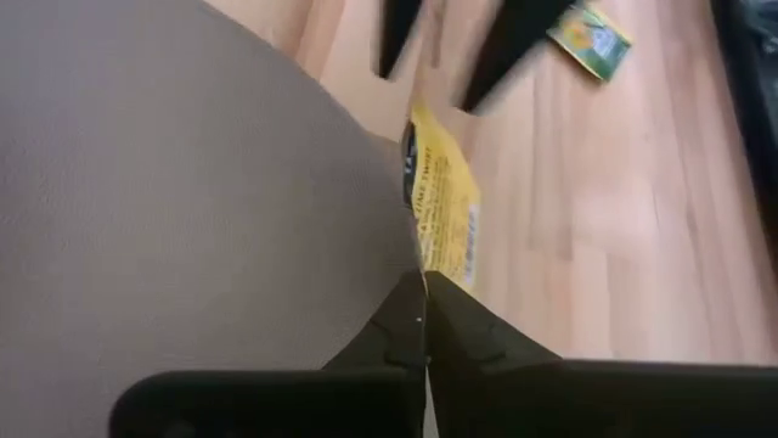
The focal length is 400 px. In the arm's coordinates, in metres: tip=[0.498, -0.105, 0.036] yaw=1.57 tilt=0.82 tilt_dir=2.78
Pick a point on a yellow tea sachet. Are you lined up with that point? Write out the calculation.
Yellow tea sachet: at (440, 200)
Spot straight below the gripper: (374, 313)
Offset right in the picture: about 0.007 m
Offset up in the picture: about 0.028 m
Picture right, in the arm's axes = (cos(yaw), sin(yaw)) = (cos(1.57), sin(1.57)) = (0.001, 1.000)
Picture up, in the arm's axes = (-sin(yaw), cos(yaw)) = (-1.000, 0.001)
Move = offset right * picture right + offset up * picture up = 0.007 * (0.001, 1.000) + 0.028 * (-1.000, 0.001) = (-0.028, 0.007) m
New position = tip + move = (0.498, -0.105) + (-0.028, 0.007) = (0.470, -0.098) m
Distance to move = sqrt((-0.028)^2 + 0.007^2) = 0.029 m
Lined up (within 0.02 m)? 0.029 >= 0.02, so no
